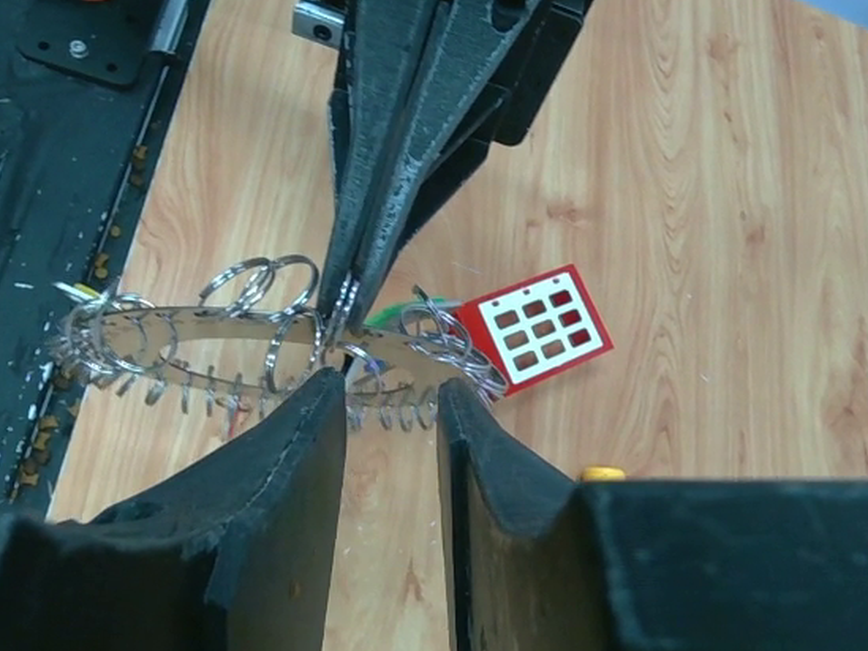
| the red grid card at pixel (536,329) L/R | Right. |
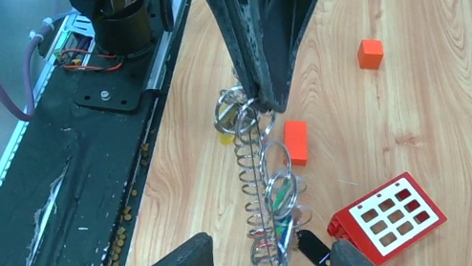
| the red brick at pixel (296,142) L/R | Right. |
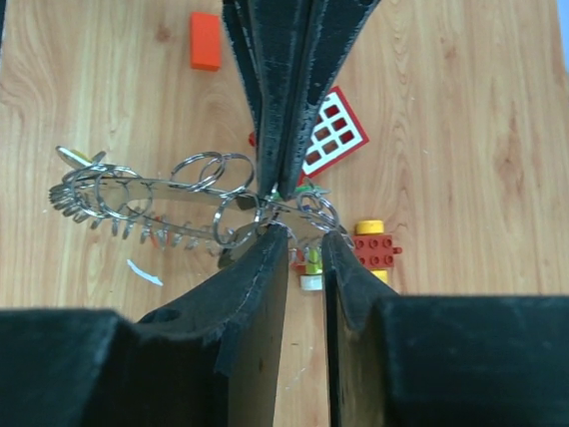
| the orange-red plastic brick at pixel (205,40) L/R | Left. |
